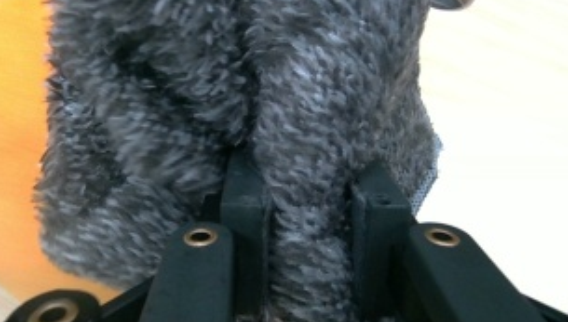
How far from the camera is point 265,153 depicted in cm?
8.1

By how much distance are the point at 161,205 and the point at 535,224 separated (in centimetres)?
20.8

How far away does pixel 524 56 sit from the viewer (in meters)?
0.279

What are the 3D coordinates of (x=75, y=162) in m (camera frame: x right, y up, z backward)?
(-0.044, 0.000, -0.082)

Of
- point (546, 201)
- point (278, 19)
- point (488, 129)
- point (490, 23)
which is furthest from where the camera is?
point (490, 23)

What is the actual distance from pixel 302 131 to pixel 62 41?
49 millimetres

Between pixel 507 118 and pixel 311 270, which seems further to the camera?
pixel 507 118

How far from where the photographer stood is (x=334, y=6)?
0.072 m

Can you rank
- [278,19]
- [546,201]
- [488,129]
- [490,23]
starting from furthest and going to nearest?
[490,23]
[488,129]
[546,201]
[278,19]

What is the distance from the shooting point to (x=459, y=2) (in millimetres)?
306

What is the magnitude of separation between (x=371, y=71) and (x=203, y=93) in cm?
3.3

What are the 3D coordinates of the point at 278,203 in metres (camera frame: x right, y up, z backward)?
(-0.001, -0.008, -0.081)

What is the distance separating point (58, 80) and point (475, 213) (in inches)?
8.16

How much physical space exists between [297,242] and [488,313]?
0.035 m

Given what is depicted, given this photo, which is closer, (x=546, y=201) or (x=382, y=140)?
(x=382, y=140)

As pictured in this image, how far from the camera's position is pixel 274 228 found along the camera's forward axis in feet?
0.265

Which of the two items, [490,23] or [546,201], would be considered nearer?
[546,201]

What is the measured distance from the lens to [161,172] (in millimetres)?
81

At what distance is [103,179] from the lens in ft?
0.277

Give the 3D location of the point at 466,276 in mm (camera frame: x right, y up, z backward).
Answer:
(27, -17, -62)

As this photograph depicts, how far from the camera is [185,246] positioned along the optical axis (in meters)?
0.068

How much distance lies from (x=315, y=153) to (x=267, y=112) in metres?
0.012

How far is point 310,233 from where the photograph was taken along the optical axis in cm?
8.0
